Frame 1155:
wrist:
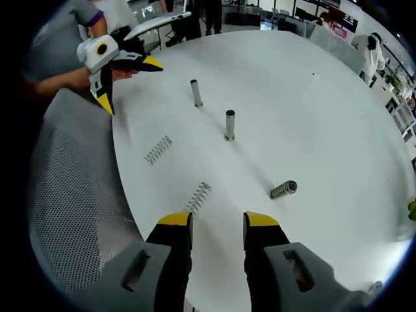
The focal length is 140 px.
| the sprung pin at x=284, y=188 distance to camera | 130 millimeters. |
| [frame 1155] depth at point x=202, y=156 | 203 millimeters. |
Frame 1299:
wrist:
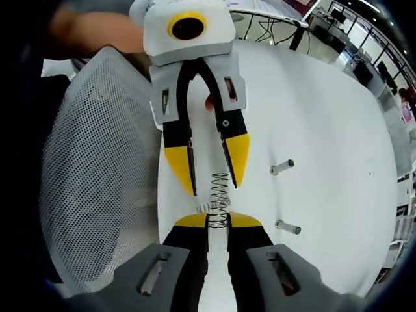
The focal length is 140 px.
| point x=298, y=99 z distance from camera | 268 millimeters. |
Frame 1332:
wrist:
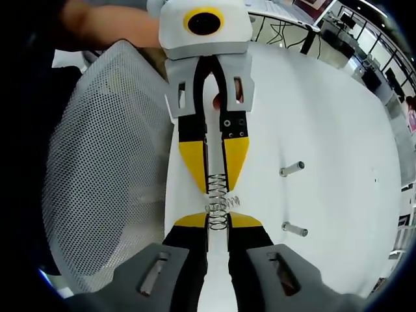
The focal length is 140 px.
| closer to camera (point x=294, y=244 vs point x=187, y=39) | Point x=187, y=39. |
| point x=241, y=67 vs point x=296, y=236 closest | Point x=241, y=67. |
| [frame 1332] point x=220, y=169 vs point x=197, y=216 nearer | Point x=197, y=216. |
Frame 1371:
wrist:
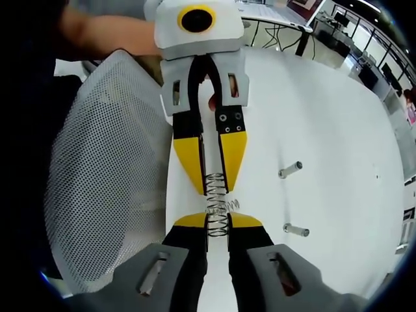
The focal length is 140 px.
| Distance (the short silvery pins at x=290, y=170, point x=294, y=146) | 79 millimeters. |
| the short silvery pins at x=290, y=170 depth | 174 millimeters. |
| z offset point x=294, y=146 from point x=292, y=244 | 63 millimeters. |
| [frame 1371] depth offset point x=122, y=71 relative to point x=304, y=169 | -60 millimeters. |
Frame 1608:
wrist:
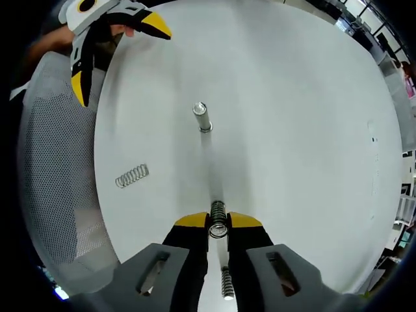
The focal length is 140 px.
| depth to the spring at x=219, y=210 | 127 millimeters. |
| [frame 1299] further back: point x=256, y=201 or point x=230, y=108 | Point x=256, y=201. |
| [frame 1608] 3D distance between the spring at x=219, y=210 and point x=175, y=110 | 129 millimeters. |
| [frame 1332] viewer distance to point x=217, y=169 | 214 millimeters. |
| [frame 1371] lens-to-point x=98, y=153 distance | 144 millimeters. |
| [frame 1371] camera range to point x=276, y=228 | 180 millimeters. |
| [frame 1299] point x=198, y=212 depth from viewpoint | 194 millimeters. |
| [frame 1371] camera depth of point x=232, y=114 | 105 millimeters. |
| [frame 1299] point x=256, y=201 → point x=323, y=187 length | 155 millimeters. |
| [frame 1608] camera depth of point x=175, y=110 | 163 millimeters. |
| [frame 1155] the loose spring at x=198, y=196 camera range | 177 millimeters. |
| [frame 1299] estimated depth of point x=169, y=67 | 105 millimeters. |
